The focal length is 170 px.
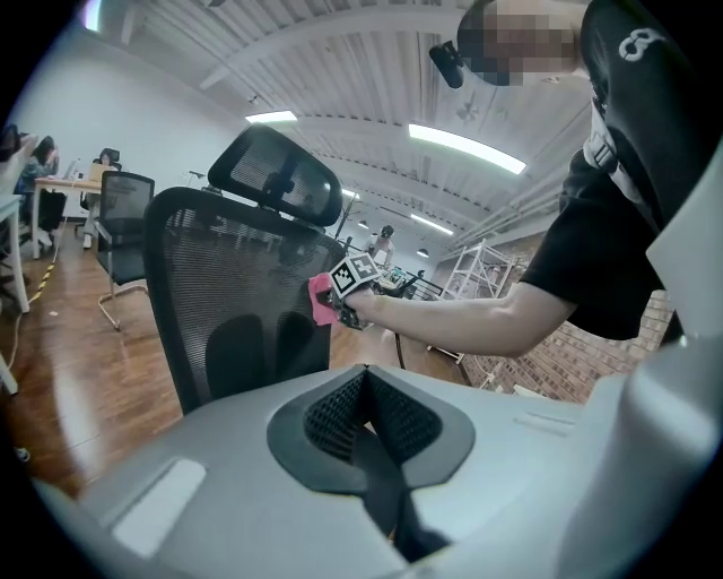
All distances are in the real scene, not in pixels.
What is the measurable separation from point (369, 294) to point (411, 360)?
2070 millimetres

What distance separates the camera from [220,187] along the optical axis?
0.813 feet

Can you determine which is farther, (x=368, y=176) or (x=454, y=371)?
(x=368, y=176)

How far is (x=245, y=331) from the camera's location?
0.314m

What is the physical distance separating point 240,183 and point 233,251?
14.0 centimetres

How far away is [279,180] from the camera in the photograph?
33.3 cm

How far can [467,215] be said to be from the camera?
311.7 centimetres

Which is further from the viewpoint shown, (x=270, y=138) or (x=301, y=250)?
(x=301, y=250)

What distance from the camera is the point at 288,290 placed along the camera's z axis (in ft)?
1.347

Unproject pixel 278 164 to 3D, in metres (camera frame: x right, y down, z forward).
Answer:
(-0.188, -0.271, 0.308)

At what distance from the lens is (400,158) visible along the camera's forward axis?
108.50 inches

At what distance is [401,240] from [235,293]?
191.68 inches

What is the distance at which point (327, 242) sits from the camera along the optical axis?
51.1 centimetres

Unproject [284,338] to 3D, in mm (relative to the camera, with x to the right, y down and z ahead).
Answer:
(-198, 131, 395)

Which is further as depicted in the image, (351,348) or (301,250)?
(351,348)

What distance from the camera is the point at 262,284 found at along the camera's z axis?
1.150 feet

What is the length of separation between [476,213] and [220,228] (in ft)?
13.421

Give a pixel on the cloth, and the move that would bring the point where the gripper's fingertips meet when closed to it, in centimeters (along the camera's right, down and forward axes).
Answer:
[324,317], offset (-11.6, 3.2, 35.8)
